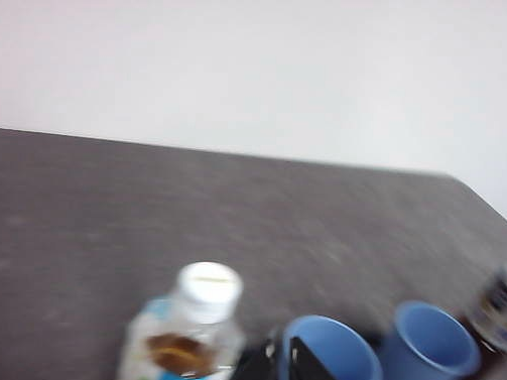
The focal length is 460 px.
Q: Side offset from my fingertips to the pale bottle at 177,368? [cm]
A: About 5.6 cm to the left.
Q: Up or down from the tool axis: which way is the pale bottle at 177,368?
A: You'd move down.
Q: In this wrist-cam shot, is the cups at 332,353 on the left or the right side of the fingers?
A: Going by the photo, right.
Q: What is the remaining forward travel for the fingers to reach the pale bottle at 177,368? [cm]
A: That'd be 9.5 cm.
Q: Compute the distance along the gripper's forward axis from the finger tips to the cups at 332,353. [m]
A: The cups at 332,353: 0.240 m.
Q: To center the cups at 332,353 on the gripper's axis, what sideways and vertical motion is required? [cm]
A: Shift 4.2 cm to the right and 16.2 cm down.
